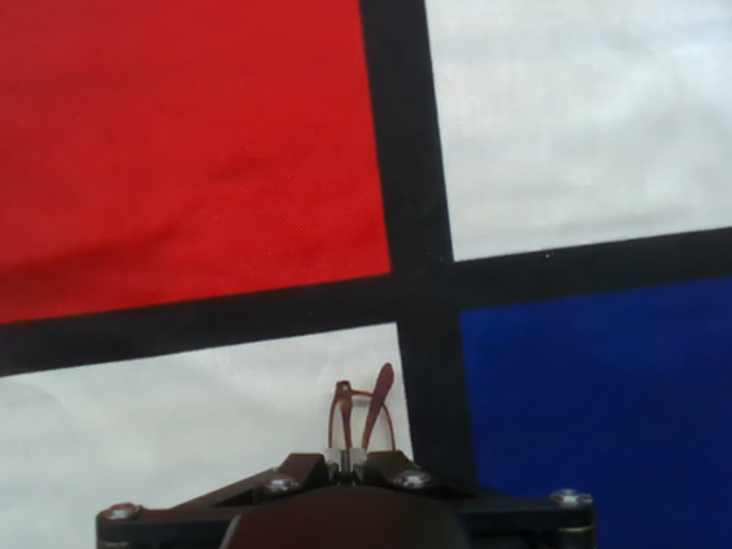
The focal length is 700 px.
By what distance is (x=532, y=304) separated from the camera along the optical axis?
0.968 feet

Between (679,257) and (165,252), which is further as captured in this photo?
(679,257)

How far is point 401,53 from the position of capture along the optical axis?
286 millimetres

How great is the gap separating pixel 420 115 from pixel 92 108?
130 millimetres

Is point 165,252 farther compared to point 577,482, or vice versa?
point 577,482

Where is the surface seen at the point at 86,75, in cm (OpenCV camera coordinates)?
(-10.9, -7.8, 27.4)

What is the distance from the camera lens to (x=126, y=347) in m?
0.279

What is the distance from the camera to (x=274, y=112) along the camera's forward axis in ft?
0.924

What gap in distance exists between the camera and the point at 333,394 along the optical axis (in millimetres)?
288

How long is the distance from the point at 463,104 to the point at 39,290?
0.607ft

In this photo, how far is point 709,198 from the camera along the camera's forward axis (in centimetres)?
30.1

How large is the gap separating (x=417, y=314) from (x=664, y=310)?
0.106 meters

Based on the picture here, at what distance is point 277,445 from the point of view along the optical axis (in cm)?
28.7

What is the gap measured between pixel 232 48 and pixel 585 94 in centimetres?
14.6

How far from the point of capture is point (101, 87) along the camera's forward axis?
275mm

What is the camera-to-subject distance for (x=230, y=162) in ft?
0.921

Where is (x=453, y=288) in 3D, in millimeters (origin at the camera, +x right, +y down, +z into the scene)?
(36, 6, 291)

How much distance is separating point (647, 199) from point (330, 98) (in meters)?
0.140

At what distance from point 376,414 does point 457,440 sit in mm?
36

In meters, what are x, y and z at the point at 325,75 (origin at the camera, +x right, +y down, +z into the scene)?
(-0.016, -0.080, 0.283)

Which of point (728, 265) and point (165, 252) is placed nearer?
point (165, 252)
